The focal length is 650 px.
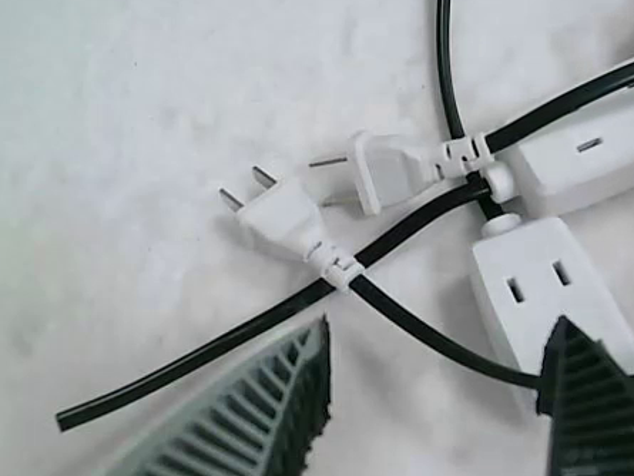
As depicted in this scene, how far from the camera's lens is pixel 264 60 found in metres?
0.196

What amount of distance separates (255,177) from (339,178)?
2.5 cm

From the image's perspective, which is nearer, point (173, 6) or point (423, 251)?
point (423, 251)

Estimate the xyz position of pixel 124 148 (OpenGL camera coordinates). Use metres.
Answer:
(-0.057, 0.027, -0.197)

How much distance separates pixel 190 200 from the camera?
188 mm

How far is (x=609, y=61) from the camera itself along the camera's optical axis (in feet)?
0.556

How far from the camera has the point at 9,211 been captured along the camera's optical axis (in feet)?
0.648

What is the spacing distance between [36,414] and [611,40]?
7.20 inches

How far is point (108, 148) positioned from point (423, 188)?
0.317 ft

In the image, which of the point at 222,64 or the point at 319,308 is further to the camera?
the point at 222,64

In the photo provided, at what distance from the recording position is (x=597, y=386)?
0.367 feet

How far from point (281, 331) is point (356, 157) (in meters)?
0.049

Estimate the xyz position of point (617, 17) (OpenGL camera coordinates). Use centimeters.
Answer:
(8.3, 6.0, -17.3)

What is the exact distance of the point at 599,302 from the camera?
0.456 ft

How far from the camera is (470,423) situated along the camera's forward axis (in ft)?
0.498

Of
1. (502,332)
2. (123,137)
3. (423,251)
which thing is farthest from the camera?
(123,137)

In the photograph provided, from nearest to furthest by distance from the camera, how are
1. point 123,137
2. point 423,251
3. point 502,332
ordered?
point 502,332 → point 423,251 → point 123,137

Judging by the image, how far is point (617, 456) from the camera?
9.7cm

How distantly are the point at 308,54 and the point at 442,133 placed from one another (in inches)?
1.89

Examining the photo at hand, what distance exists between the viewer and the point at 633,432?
100mm

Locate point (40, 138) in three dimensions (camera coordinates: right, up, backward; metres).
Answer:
(-0.085, 0.031, -0.203)

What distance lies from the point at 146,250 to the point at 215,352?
0.038 m

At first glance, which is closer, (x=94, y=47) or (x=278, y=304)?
(x=278, y=304)
